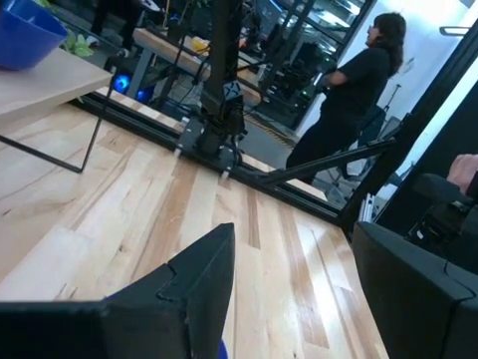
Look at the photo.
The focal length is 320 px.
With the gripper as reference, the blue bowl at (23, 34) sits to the left.
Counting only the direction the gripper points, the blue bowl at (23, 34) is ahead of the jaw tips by 7.1 in.
